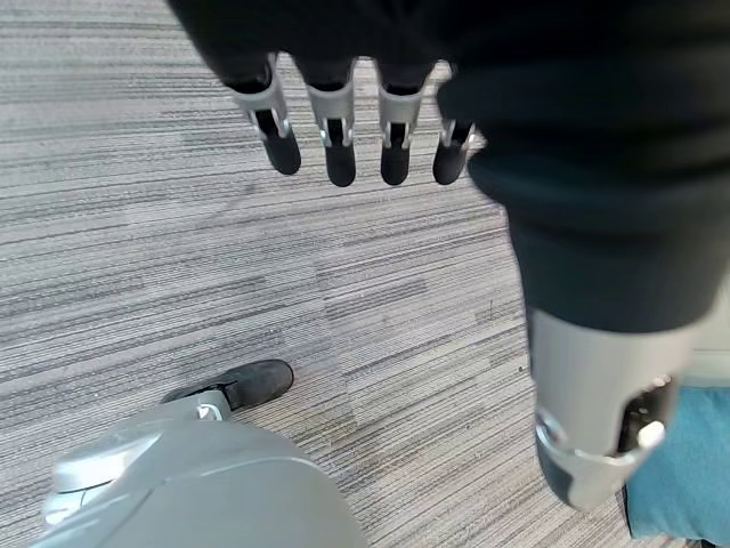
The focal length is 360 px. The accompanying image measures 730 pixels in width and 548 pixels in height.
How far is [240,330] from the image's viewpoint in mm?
535

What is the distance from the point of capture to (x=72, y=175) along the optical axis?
474 mm

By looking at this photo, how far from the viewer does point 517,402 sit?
29.48 inches

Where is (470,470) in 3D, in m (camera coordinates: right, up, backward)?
(0.186, -0.337, -0.685)

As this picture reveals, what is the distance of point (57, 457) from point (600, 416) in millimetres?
609

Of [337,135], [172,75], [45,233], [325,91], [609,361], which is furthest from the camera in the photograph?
[172,75]

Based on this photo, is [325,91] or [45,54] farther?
[45,54]

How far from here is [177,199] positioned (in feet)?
1.689

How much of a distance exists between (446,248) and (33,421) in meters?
0.671

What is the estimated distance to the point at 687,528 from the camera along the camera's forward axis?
663 mm

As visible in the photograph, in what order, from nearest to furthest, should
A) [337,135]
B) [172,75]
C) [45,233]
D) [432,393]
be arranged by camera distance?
[337,135] → [45,233] → [172,75] → [432,393]

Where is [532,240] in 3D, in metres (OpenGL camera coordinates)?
(0.029, 0.010, -0.065)

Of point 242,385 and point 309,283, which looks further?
point 309,283

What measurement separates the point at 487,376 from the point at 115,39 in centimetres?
81.9

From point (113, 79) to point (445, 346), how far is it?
66.4cm

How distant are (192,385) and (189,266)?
0.169 meters

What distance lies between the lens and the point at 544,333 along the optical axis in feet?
0.244

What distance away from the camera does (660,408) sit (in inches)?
2.83

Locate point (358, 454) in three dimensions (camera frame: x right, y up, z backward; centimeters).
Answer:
(-2.4, -27.0, -60.2)

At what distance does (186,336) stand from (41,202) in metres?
0.247

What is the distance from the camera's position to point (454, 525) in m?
0.661

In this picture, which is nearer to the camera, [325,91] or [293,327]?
[325,91]

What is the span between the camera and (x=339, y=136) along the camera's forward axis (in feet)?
0.525
